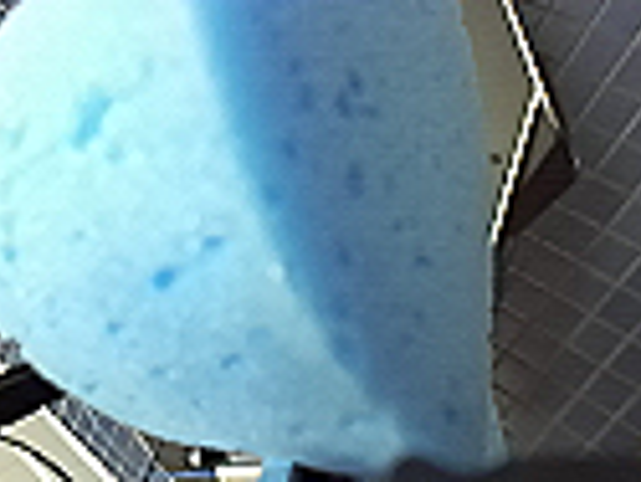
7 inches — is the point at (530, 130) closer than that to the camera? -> No
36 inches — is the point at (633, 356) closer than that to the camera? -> Yes
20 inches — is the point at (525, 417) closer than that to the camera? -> No
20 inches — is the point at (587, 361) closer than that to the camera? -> No
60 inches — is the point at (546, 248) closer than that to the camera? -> Yes
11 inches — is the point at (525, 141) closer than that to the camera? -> No
